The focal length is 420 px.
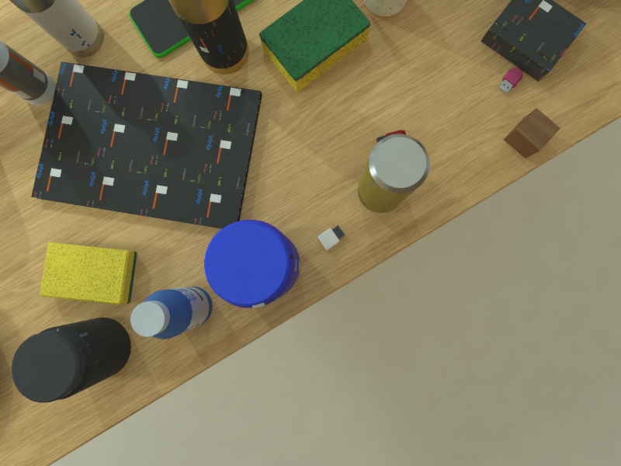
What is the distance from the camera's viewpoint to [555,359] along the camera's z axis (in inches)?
43.50

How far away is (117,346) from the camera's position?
456 mm

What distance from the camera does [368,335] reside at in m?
1.13

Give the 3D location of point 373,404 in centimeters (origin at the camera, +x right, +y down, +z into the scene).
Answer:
(16.6, 44.9, 111.0)

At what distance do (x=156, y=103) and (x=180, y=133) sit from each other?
47mm

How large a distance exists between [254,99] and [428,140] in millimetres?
212

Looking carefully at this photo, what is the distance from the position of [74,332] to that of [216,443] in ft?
2.76

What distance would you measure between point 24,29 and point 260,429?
994mm

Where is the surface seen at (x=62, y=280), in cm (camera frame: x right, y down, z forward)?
(-28.0, 5.4, 47.8)

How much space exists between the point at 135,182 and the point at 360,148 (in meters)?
0.27

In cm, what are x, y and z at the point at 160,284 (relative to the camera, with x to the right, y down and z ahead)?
(-17.7, 6.1, 49.8)

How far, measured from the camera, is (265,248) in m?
0.37

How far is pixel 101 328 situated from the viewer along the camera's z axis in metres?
0.45

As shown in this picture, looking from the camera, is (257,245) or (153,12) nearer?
(257,245)

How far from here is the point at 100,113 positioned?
507mm

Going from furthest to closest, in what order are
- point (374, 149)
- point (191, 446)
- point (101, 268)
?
1. point (191, 446)
2. point (101, 268)
3. point (374, 149)

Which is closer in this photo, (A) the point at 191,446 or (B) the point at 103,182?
(B) the point at 103,182

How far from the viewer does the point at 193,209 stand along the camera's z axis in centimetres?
49.3

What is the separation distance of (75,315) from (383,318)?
797 millimetres

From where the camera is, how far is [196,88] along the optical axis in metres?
0.51

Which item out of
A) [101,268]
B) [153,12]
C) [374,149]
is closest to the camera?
[374,149]

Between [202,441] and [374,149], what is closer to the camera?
[374,149]

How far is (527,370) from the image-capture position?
110.5 centimetres
